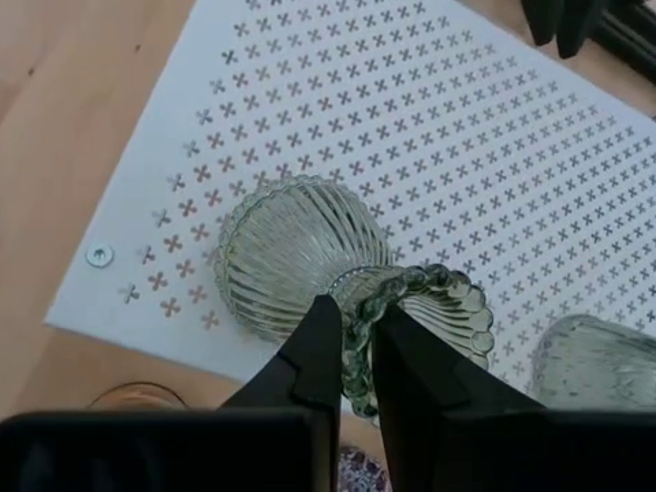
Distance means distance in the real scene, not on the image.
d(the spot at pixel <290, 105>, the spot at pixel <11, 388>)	248 millimetres
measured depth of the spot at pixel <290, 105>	204 millimetres
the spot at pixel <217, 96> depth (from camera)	192 millimetres
